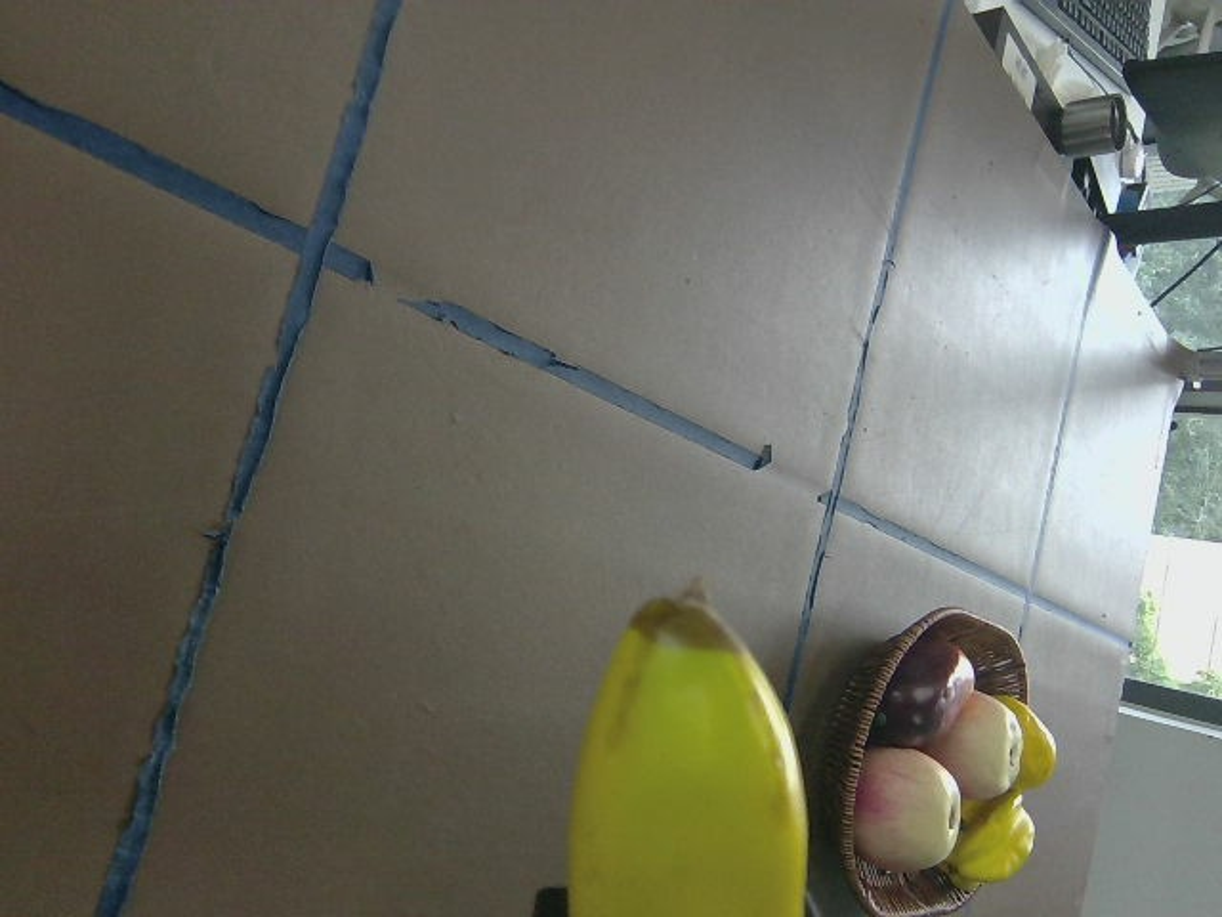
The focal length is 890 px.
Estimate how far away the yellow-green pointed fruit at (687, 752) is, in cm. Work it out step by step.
Actual size: about 3.3 cm
Edges: (583, 752), (795, 752)
Size in pixels = 795 - 583 = 212 px
Distance = focal length * actual size / size in pixels = 890 * 3.3 / 212 = 13.9 cm
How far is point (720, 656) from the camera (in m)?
0.129
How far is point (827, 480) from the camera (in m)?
0.599
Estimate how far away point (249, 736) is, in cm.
33.0
